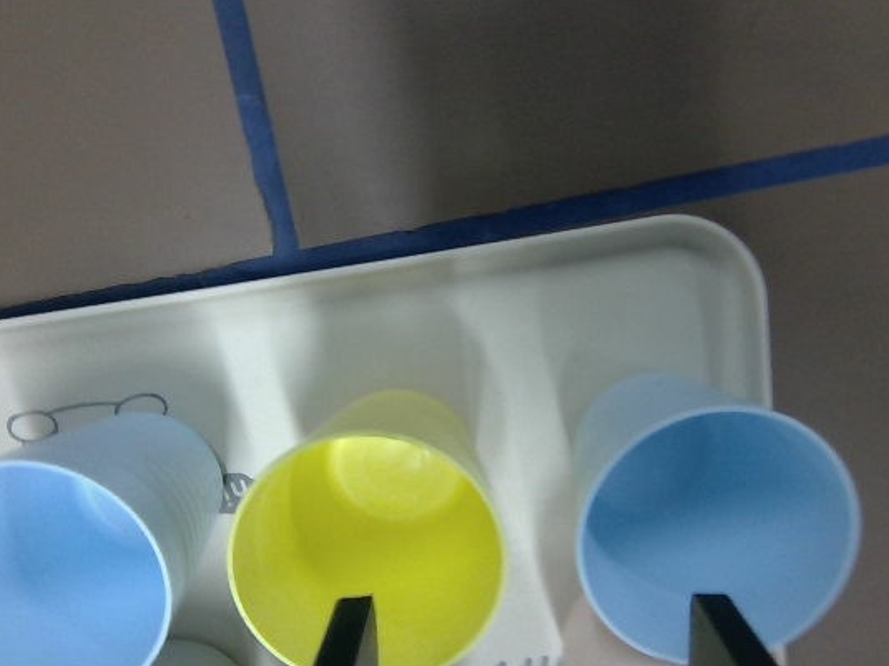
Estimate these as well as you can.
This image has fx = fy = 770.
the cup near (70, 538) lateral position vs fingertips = Left: 0.150 m
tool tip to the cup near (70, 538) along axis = 0.100 m
